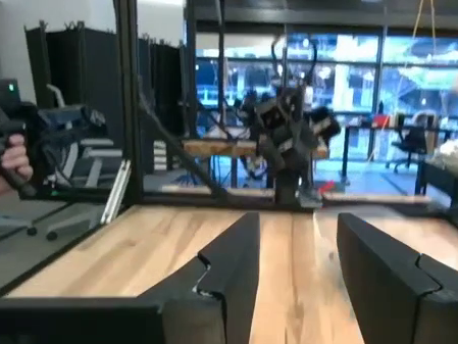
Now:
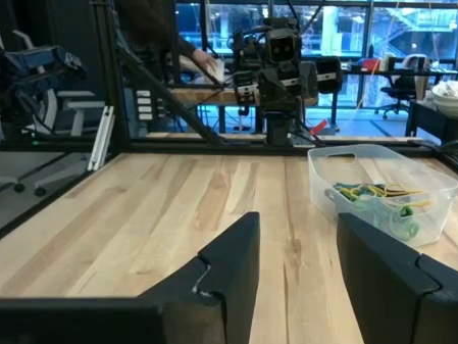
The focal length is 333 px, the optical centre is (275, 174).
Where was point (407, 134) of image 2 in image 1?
[417, 191]
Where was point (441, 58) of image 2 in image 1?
[450, 115]
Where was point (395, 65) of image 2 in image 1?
[404, 122]
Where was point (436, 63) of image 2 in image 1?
[445, 120]
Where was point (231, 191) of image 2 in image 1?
hidden
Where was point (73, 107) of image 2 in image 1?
[92, 155]
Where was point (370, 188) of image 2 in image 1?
hidden
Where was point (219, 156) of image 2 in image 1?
[228, 212]
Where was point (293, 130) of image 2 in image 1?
[300, 189]
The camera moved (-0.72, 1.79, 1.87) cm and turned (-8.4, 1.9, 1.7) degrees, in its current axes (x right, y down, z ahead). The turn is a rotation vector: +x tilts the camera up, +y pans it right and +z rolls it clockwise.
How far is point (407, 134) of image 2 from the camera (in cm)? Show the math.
Match in image 1: (417, 191)
Lens distortion: small
Without the rotation = (417, 191) rotated by (8.4, -1.9, -1.7) degrees = (404, 138)
Shift in y = 138 − 134 = 4 px, too small to triangulate
Depth by eye ≈ 164.3 cm
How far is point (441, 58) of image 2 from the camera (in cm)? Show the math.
Match in image 1: (450, 115)
Lens distortion: small
Without the rotation = (450, 115) rotated by (8.4, -1.9, -1.7) degrees = (440, 59)
Shift in x = 440 − 441 = -1 px, too small to triangulate
Depth by eye ≈ 457.2 cm
